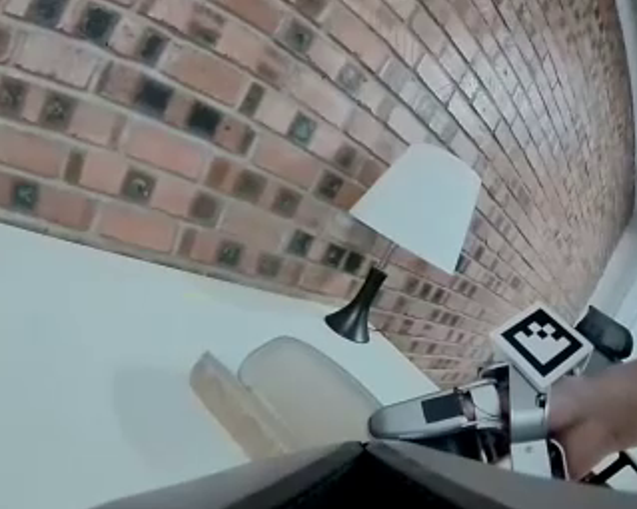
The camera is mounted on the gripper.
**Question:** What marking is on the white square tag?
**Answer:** A black-and-white blocky marker pattern

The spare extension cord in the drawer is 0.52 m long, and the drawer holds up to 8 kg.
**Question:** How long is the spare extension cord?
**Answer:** The spare extension cord is 0.52 m long.

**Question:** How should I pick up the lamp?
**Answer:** Grip it firmly by its dark base or stem rather than by the shade.

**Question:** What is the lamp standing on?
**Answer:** It stands on a plain white surface next to a wall.

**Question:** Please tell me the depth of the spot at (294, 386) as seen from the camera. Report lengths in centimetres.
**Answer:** 26.6 centimeters or so.

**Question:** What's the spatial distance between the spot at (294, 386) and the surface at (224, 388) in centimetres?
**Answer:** Approximately 8.8 centimeters.

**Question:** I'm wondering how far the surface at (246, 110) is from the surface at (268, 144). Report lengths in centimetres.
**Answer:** It's about 6.2 centimeters.

